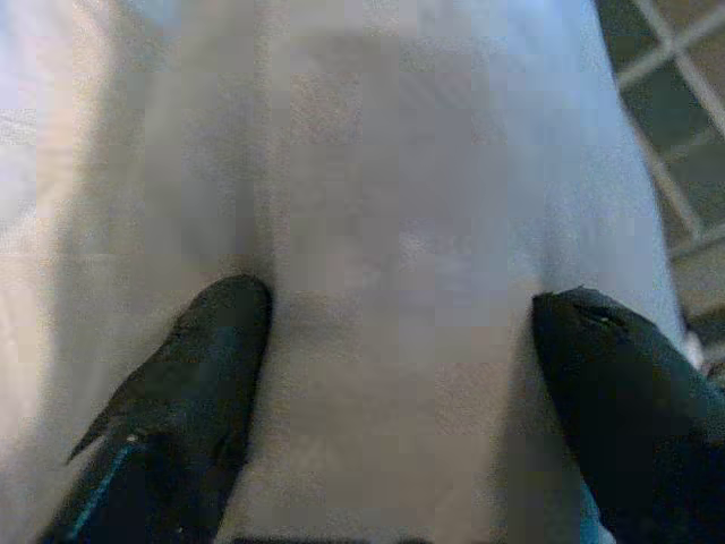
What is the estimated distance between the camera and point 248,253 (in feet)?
0.32

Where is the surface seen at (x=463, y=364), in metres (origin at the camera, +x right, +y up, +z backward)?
(0.018, -0.016, -0.085)

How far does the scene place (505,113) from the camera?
105mm

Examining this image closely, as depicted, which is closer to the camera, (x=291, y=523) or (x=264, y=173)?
(x=291, y=523)

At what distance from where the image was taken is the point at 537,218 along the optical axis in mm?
106

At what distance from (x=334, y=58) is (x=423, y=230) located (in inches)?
1.56

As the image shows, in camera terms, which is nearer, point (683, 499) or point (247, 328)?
point (683, 499)

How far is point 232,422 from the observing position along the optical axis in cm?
7.5

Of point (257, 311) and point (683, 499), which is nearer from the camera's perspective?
point (683, 499)

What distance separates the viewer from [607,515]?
73mm

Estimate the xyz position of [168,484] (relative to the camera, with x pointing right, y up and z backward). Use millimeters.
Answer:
(-26, -28, -61)

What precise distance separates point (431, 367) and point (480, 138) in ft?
0.17

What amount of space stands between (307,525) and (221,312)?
0.125 ft

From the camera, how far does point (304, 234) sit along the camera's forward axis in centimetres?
9.2

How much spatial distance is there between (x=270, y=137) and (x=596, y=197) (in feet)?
0.28

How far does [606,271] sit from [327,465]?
87mm

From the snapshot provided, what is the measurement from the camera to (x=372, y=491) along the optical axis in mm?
78

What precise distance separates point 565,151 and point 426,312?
64 millimetres

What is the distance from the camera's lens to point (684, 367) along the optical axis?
0.221ft

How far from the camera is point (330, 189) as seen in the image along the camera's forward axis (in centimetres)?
9.2

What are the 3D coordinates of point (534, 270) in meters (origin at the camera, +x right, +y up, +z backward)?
(0.036, 0.001, -0.101)
